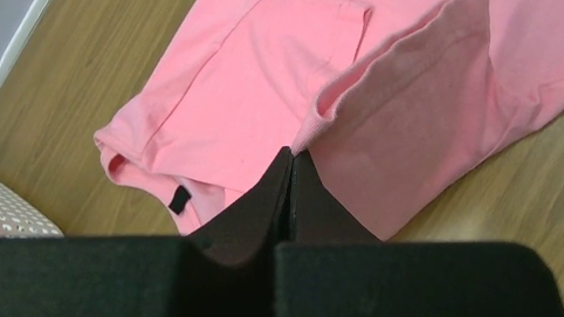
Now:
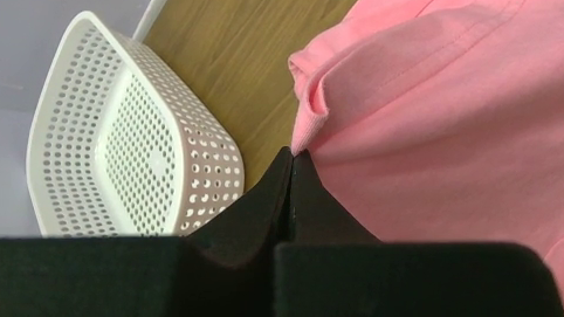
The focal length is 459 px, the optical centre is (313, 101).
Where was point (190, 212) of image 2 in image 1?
hidden
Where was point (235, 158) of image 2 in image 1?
hidden
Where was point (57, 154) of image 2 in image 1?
out of view
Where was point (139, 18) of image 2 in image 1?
out of view
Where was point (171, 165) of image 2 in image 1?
out of view
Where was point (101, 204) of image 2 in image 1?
out of view
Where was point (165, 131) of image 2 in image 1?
out of view
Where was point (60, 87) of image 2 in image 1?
out of view
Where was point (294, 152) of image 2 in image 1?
on the gripper
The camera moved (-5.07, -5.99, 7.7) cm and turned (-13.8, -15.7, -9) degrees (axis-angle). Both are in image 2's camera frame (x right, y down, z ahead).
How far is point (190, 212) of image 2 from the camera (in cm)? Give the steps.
In image 1: hidden, so can't triangulate
Depth ≈ 36.1 cm
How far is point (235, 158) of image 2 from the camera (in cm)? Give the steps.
In image 1: hidden, so can't triangulate
Depth ≈ 40.9 cm
